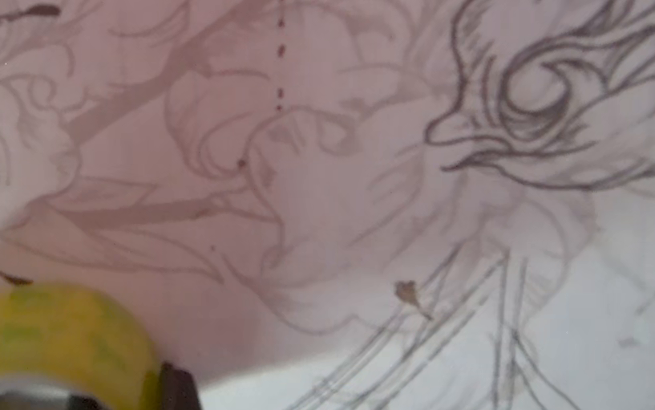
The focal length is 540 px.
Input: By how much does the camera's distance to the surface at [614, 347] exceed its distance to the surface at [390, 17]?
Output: 35 millimetres
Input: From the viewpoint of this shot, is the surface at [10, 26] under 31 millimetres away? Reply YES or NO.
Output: NO
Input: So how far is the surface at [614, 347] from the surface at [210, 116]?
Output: 80 millimetres
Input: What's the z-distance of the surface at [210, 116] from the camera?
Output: 84 millimetres
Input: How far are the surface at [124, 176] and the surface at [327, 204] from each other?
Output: 34 millimetres
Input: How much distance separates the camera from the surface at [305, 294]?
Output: 101 millimetres
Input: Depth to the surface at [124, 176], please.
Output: 84 millimetres
